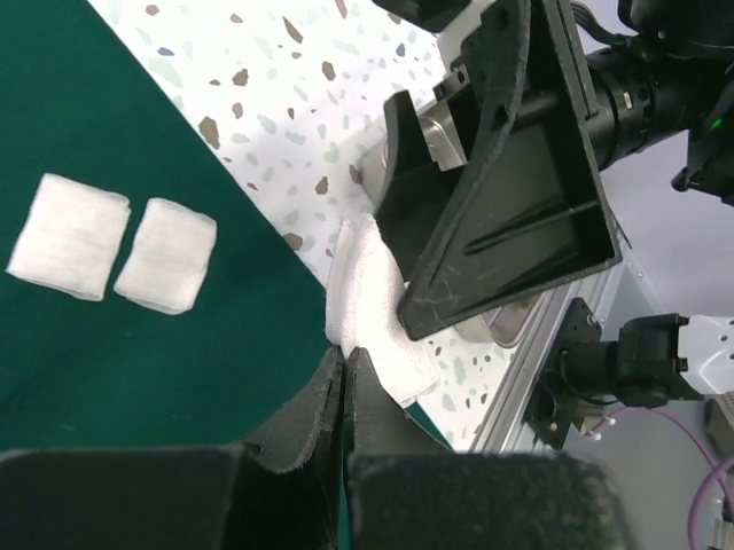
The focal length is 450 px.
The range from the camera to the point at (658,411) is 692 mm.
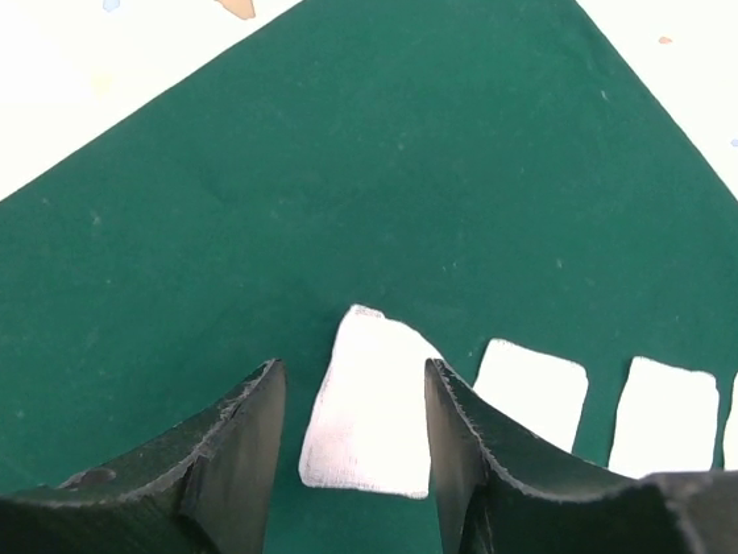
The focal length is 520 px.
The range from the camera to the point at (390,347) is 204 mm.
